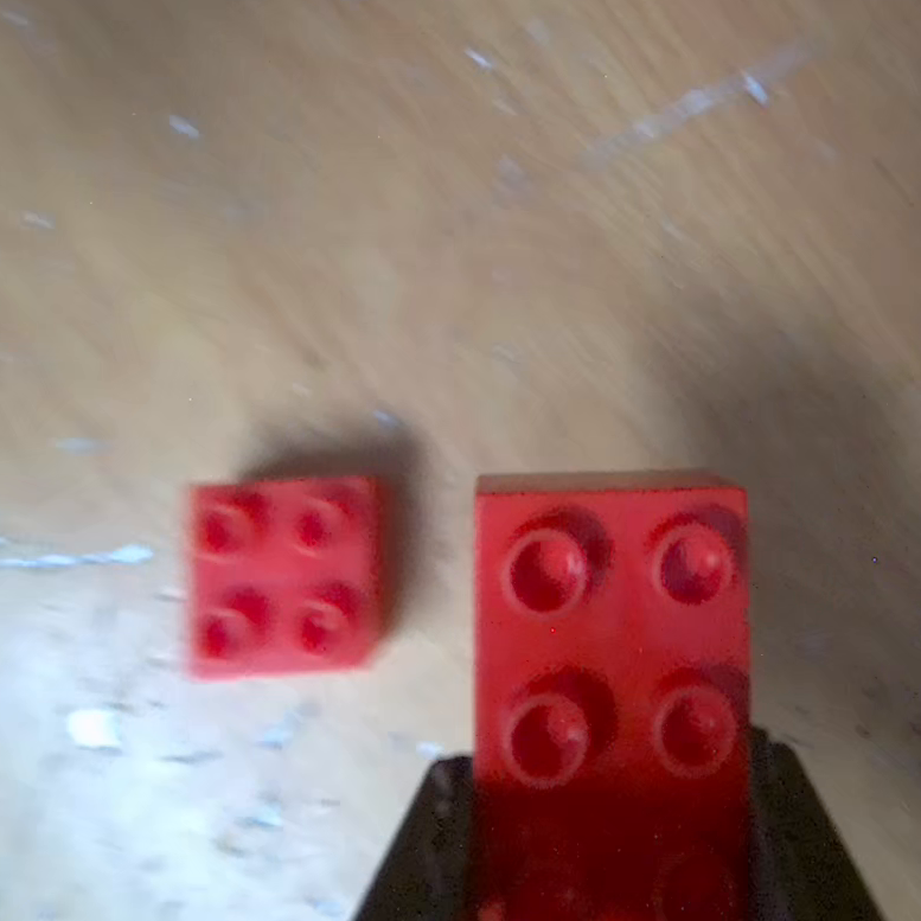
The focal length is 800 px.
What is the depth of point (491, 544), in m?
0.084
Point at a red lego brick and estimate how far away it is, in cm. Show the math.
Pixel: (611, 567)
Edge pixels: (474, 769), (747, 768)
Span in the image = sqrt((747 - 474)^2 + (769 - 768)^2) = 273 px
Physical span: about 2.8 cm
Distance from the camera = focal length * physical span / span in the image = 800 * 2.8 / 273 = 8.2 cm
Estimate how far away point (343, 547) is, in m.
0.142
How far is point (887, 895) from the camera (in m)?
0.157
